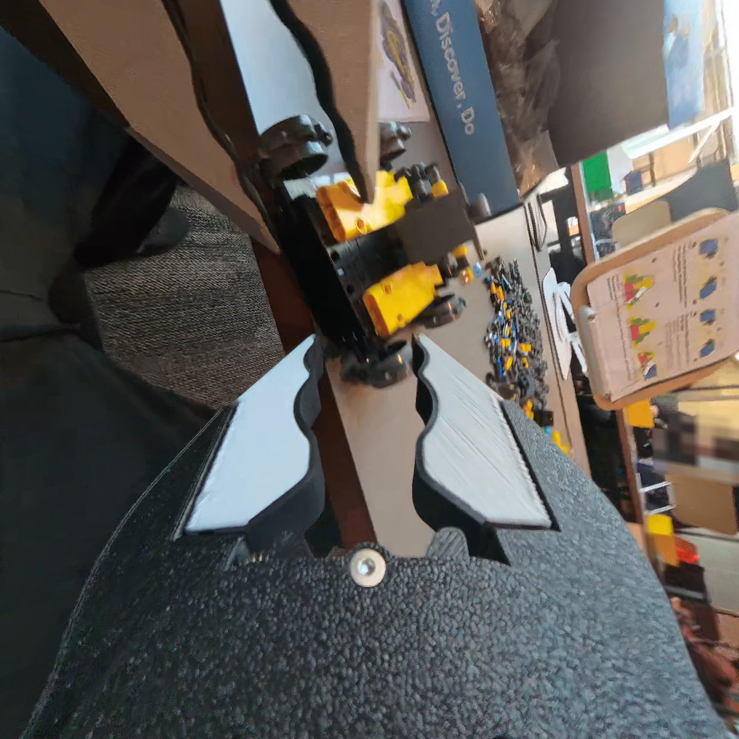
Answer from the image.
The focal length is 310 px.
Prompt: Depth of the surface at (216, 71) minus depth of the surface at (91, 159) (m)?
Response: -0.034 meters

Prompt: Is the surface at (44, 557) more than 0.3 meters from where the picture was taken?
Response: No

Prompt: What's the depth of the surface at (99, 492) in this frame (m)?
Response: 0.174 meters

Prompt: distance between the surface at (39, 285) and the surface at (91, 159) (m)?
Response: 0.082 meters

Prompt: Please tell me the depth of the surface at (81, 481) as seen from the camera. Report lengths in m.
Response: 0.169 meters

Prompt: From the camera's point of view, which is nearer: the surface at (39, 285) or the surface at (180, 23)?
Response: The surface at (180, 23)

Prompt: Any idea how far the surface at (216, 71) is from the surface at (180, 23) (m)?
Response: 0.093 meters

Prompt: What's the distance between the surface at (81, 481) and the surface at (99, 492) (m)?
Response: 0.011 meters

